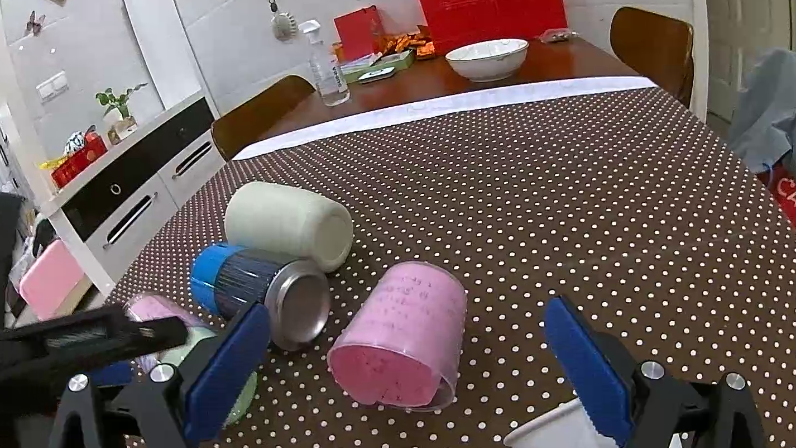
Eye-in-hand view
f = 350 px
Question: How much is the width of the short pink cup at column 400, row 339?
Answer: Somewhere near 0.059 m.

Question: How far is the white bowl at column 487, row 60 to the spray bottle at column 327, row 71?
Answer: About 0.381 m apart.

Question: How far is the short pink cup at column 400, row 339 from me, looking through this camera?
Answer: It's 0.148 m away.

